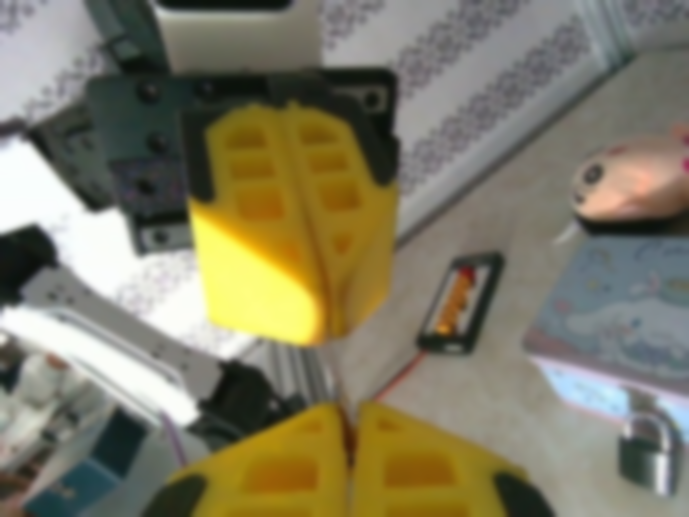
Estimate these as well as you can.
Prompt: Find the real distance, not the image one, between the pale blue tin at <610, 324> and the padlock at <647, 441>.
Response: The pale blue tin at <610, 324> and the padlock at <647, 441> sit about 7.8 centimetres from each other.

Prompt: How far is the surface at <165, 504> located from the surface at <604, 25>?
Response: Measured point to point, the surface at <165, 504> and the surface at <604, 25> are 90.6 centimetres apart.

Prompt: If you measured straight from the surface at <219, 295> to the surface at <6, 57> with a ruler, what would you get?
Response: Taking depth into account, the surface at <219, 295> and the surface at <6, 57> are 63.8 centimetres apart.

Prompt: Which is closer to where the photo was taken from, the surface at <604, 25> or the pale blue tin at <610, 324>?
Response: Between the surface at <604, 25> and the pale blue tin at <610, 324>, the one that comes first in depth is the pale blue tin at <610, 324>.

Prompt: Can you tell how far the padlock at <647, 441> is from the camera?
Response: The z-distance from the camera to the padlock at <647, 441> is 28.7 centimetres.

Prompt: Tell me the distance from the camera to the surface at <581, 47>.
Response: The surface at <581, 47> lies at roughly 74.9 centimetres from the camera.

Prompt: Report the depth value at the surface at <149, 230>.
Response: In this image, the depth of the surface at <149, 230> is roughly 16.1 centimetres.

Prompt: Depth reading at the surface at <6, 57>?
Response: From where the picture was taken, the surface at <6, 57> is about 53.9 centimetres away.

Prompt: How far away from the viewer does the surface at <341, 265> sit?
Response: The range from the camera to the surface at <341, 265> is 9.2 centimetres.

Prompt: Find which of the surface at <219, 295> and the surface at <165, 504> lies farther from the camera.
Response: Of the pair the surface at <219, 295> and the surface at <165, 504>, the one farther out is the surface at <219, 295>.

